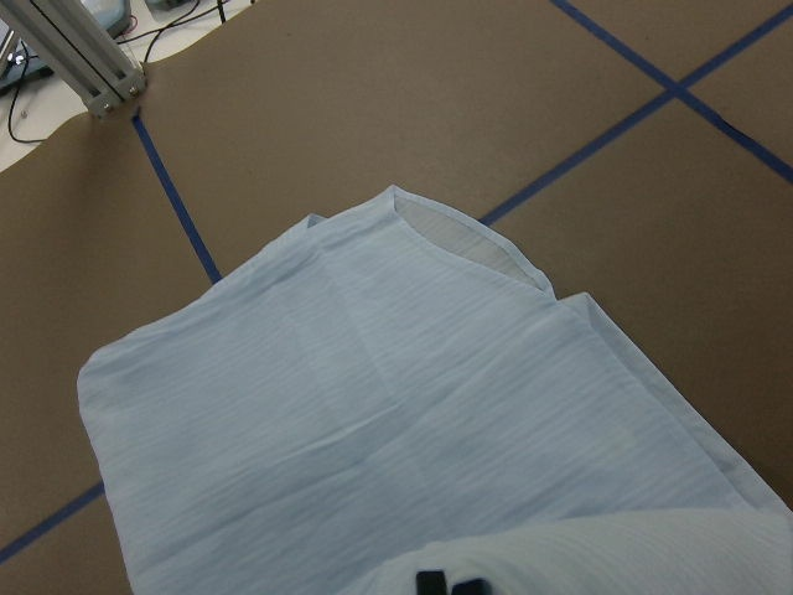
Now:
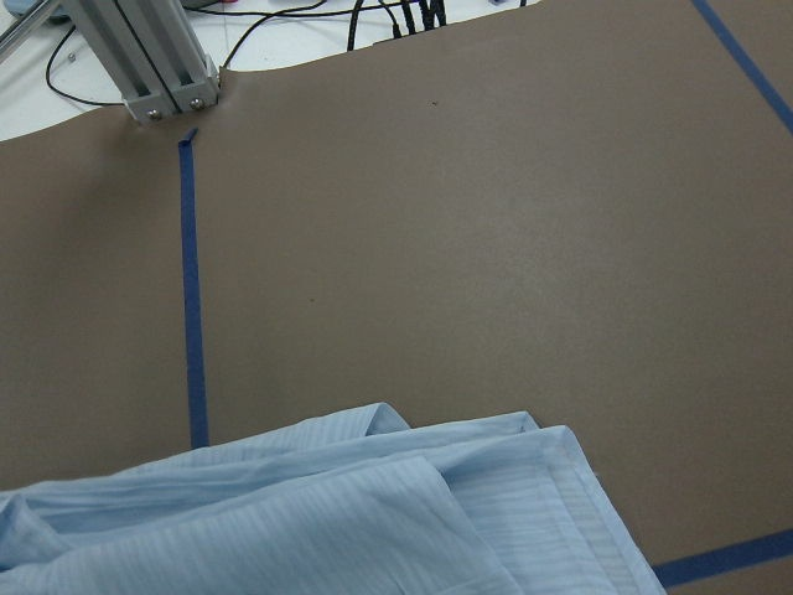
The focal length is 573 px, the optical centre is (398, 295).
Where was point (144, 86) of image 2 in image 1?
[94, 88]
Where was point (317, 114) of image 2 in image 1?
[217, 69]
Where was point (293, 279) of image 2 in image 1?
[236, 169]
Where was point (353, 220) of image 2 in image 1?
[262, 122]
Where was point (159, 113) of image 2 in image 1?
[110, 105]
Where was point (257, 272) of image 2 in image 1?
[212, 174]
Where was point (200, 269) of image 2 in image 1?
[175, 187]
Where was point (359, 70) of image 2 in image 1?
[234, 31]
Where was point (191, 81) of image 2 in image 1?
[125, 75]
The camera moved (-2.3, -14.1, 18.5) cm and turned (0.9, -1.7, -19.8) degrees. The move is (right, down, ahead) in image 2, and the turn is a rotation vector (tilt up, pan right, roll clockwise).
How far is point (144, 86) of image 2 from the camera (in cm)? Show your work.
In image 1: (94, 88)
Lens distortion: small
Without the rotation = (94, 88) rotated by (-0.9, 1.7, 19.8) degrees = (201, 15)
Shift in y = 15 - 86 = -71 px
Pixels from centre = 15 - 295 = -280 px
Depth = (focal length * move down - pixels from centre * move ahead) / shift = (573 * (-14.1) - (-280) * 18.5) / (-71) = (-8079.3 - (-5180)) / (-71) = -2899.3 / (-71) = 40.8 cm
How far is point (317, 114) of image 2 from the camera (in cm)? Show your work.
In image 1: (217, 69)
Lens distortion: small
Without the rotation = (217, 69) rotated by (-0.9, 1.7, 19.8) degrees = (321, 36)
Shift in y = 36 - 114 = -78 px
Pixels from centre = 36 - 295 = -259 px
Depth = (focal length * move down - pixels from centre * move ahead) / shift = (573 * (-14.1) - (-259) * 18.5) / (-78) = (-8079.3 - (-4791.5)) / (-78) = -3287.8 / (-78) = 42.2 cm
